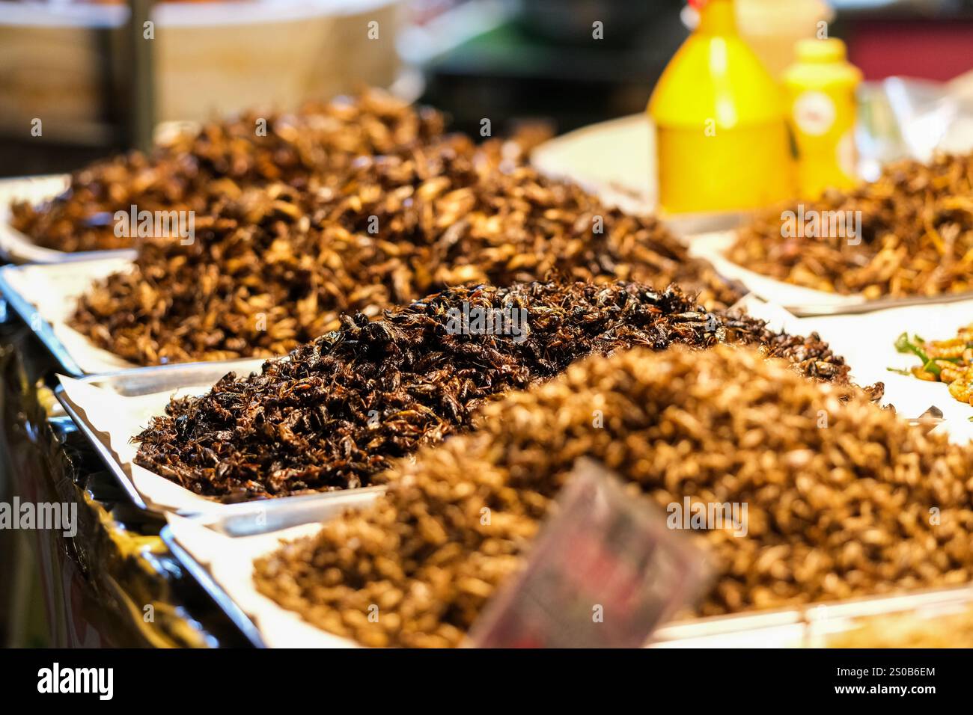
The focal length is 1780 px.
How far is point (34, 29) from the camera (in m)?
1.978
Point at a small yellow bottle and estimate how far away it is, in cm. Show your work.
Position in the image: (823, 115)
Edges: (821, 41), (823, 191)
Span in pixels = √((823 − 821)² + (191 − 41)²) = 150 px
Physical span ≈ 13.9 cm
Distance = focal length × physical span ÷ span in pixels = 1780 × 13.9 ÷ 150 = 164.9 cm
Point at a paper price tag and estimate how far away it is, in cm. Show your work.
Position in the image: (596, 572)
Edges: (473, 646), (668, 529)
Span in pixels = √((668 − 473)² + (646 − 529)²) = 227 px
Physical span ≈ 11.1 cm
Distance = focal length × physical span ÷ span in pixels = 1780 × 11.1 ÷ 227 = 87.0 cm
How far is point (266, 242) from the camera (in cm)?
139.1
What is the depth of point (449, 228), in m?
1.375
